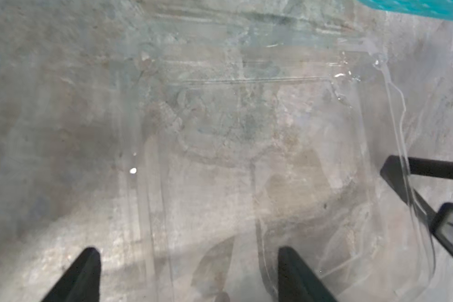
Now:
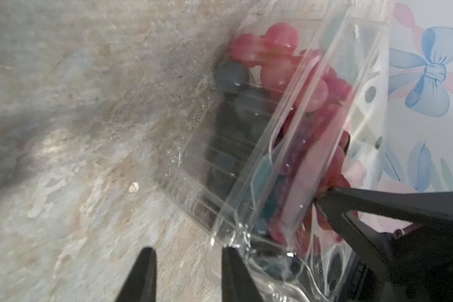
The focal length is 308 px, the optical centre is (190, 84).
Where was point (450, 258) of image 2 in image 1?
moved
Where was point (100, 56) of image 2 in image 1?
[215, 283]
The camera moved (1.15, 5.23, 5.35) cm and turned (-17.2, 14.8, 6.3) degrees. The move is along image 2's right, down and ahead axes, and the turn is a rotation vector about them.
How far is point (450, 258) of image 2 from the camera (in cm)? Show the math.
Match in image 1: it moved, so can't triangulate
Depth by eye ≈ 14.0 cm
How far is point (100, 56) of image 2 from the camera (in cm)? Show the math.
Match in image 1: (215, 283)
Lens distortion: small, but non-square pixels can throw off triangulation
Depth by eye ≈ 11.5 cm
